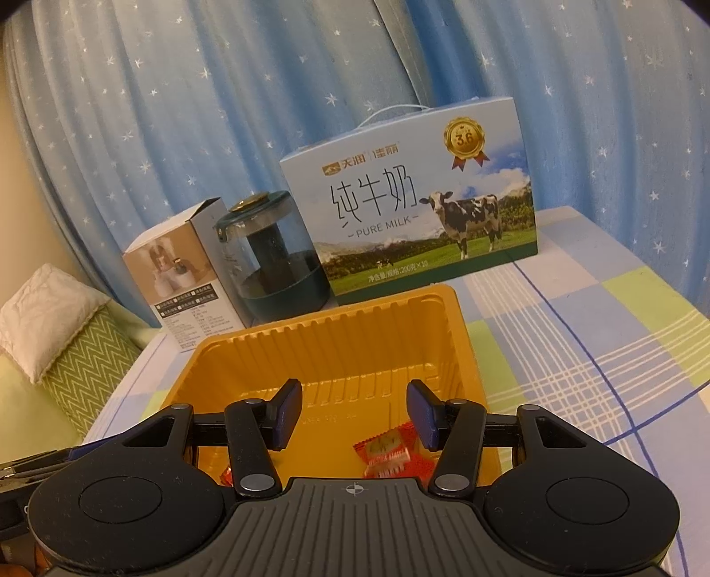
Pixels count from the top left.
Give the depth of pixel (538, 156) relative to the camera. No need to be exact. about 47 centimetres
Give the depth of pixel (513, 59) relative to the camera. No need to be exact. about 37 centimetres
Give the depth of pixel (151, 314) relative to the camera. No need to be exact. about 118 centimetres
